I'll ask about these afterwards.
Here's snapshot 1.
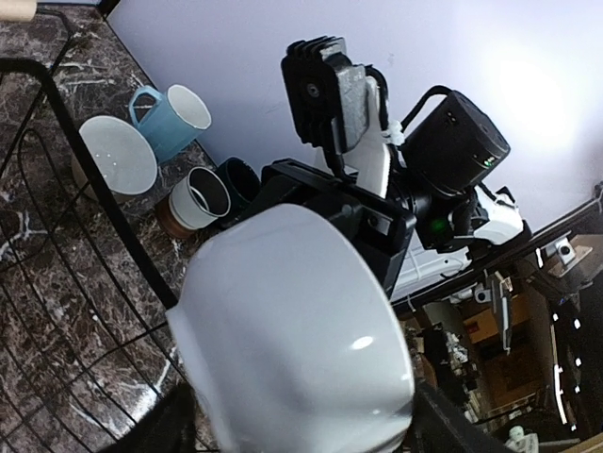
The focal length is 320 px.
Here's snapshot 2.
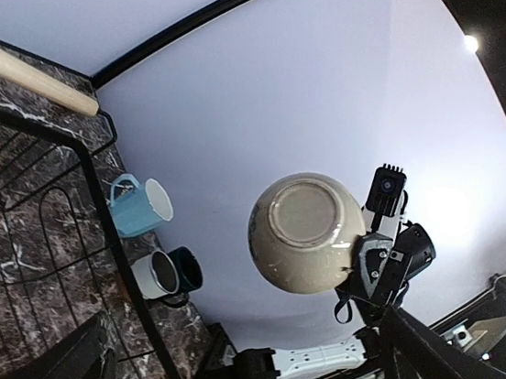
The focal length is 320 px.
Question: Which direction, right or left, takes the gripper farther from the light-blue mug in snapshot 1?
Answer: right

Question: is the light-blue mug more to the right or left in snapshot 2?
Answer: left

